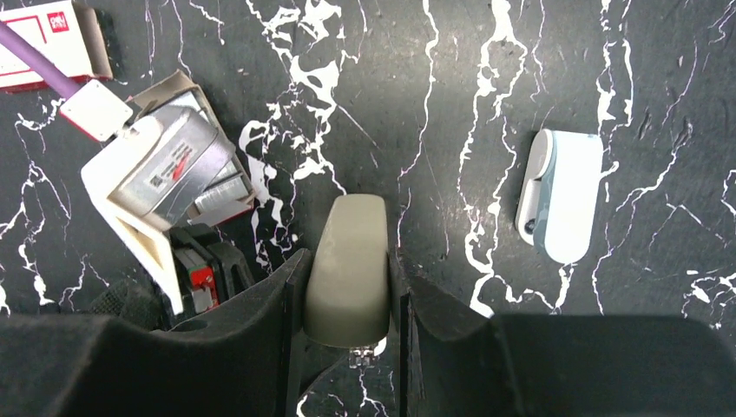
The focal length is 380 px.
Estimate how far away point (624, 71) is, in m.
0.196
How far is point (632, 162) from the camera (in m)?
0.208
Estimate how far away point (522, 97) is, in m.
0.204
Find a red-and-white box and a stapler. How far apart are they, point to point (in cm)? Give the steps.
Red-and-white box: at (57, 25), depth ≈ 19.8 cm
Stapler: at (555, 212), depth ≈ 18.1 cm
Offset across the image ≈ 27.5 cm
Depth offset = 19.8 - 18.1 = 1.7 cm
Total distance = √(offset across the image² + depth offset²) = √(27.5² + 1.7²) = 27.6 cm
